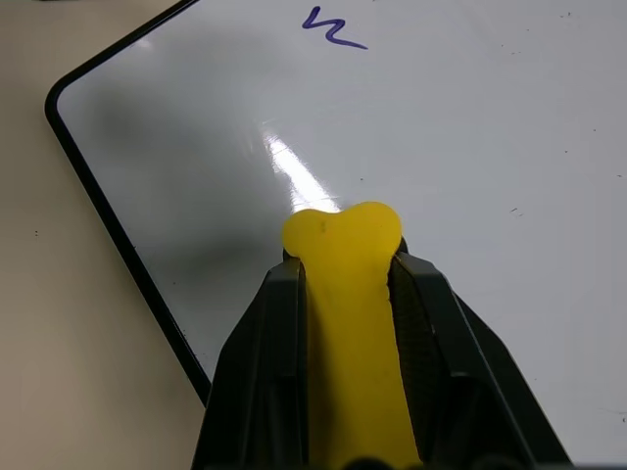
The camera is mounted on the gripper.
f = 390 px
What is the distance between the camera and the eraser seen at (345, 322)? (Unit: centimetres) A rough figure will do. Answer in JSON.
Answer: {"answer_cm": 9}
Tell me which of the point at (513, 386) and the point at (395, 305) is more distant from the lens. Answer in JSON.
Answer: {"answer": "point at (395, 305)"}
Where along the depth axis is the point at (313, 273), counting from the camera? (Unit: centimetres) A rough figure will do. Answer in JSON.
Answer: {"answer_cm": 10}
The point at (197, 88) closer than 7 cm to the lens? Answer in JSON.
Answer: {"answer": false}
In this picture, how far from the camera is the point at (337, 355)? (Unit: centimetres) A rough figure will do. Answer in JSON.
Answer: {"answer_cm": 9}
Say the depth of the point at (210, 215). (Unit: centimetres) A rough figure will do. Answer in JSON.
Answer: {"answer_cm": 13}
Tell me the distance from the viewpoint to the point at (223, 386). (Unit: centimetres) A rough figure will do. Answer in JSON.
Answer: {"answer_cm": 6}
Estimate, in the real 3D scene, the distance from the eraser seen at (345, 322) to the point at (210, 215). (Unit: centimetres) A rough figure will do. Answer in JSON.
Answer: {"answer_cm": 7}
